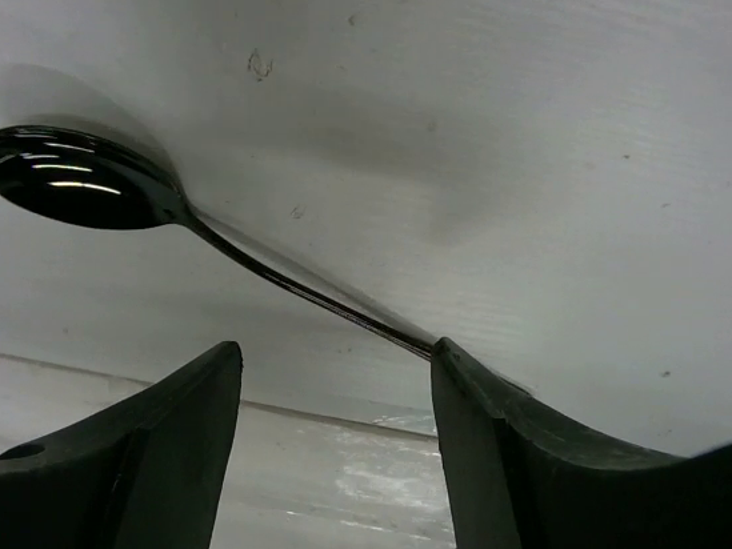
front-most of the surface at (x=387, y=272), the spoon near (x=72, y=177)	the spoon near (x=72, y=177)
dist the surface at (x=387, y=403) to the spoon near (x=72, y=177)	15.3 centimeters
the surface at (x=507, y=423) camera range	8.5 centimeters
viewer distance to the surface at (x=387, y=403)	23.3 centimeters
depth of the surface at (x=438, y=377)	13.6 centimeters
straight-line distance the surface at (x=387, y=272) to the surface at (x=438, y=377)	5.1 centimeters
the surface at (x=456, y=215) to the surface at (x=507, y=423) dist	8.4 centimeters
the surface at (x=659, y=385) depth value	20.6 centimeters
